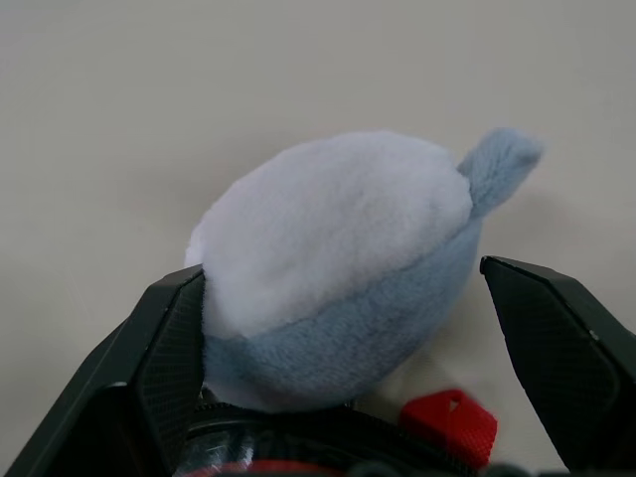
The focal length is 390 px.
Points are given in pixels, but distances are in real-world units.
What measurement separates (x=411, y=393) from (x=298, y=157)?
0.079 meters

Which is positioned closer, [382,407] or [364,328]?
[364,328]

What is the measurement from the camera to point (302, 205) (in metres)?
0.087

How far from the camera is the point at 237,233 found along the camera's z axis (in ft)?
0.302

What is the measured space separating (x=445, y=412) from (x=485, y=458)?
15 millimetres

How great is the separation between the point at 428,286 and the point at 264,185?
45mm

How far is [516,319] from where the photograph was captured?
3.24 inches

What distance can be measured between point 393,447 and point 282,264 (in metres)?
0.048

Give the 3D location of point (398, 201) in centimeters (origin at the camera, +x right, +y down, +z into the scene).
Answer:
(1.9, -0.8, 8.4)

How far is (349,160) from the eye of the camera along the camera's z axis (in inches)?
3.63

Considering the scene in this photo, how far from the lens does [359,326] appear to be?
81 mm

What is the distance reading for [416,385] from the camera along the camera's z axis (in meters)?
0.119

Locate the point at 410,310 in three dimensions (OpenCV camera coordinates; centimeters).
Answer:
(2.2, 1.6, 8.4)

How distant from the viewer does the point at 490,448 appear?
103mm

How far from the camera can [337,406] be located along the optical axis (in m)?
0.091

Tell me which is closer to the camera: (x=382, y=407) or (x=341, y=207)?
(x=341, y=207)
